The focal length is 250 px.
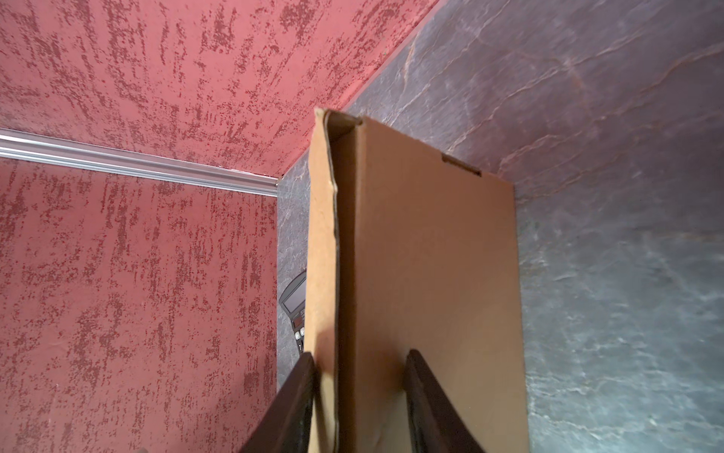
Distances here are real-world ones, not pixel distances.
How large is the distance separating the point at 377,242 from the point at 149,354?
57.7cm

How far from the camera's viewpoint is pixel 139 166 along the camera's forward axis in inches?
19.54

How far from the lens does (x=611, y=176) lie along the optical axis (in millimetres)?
139

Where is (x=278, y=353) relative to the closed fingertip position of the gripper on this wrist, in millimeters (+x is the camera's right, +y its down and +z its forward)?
(-160, 204, 424)

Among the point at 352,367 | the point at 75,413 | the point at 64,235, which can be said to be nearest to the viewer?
the point at 352,367

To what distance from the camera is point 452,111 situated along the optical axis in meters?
0.225

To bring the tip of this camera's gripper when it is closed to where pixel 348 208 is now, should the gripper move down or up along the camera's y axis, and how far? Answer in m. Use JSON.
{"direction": "up", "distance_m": 0.054}

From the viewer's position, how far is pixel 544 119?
167 millimetres

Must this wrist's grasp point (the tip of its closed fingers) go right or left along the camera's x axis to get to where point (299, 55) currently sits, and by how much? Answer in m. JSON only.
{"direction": "left", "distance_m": 0.072}

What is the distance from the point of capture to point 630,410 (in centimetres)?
12.7

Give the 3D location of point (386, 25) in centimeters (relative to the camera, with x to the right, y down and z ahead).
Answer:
(3.3, -21.0, 29.3)

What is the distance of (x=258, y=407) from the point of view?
541 millimetres

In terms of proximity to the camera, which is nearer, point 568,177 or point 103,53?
point 568,177

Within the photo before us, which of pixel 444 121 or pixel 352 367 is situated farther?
pixel 444 121

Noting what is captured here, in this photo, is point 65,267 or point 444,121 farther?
point 65,267

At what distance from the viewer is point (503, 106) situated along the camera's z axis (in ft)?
0.619

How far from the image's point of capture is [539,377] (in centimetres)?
15.8

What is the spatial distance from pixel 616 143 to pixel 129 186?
2.286ft

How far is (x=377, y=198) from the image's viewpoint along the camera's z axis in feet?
0.318

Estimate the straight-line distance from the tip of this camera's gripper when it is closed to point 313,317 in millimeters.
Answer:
22

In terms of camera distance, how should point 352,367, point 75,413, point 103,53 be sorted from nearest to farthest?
point 352,367, point 103,53, point 75,413

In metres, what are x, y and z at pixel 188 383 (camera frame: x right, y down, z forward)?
(-0.322, 0.291, 0.484)

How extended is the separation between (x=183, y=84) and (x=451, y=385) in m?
0.439

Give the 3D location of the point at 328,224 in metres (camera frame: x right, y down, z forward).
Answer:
(-0.010, 0.001, 0.091)

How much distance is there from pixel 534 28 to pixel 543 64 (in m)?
0.028

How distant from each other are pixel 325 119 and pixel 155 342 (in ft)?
1.900

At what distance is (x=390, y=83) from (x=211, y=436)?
0.650 meters
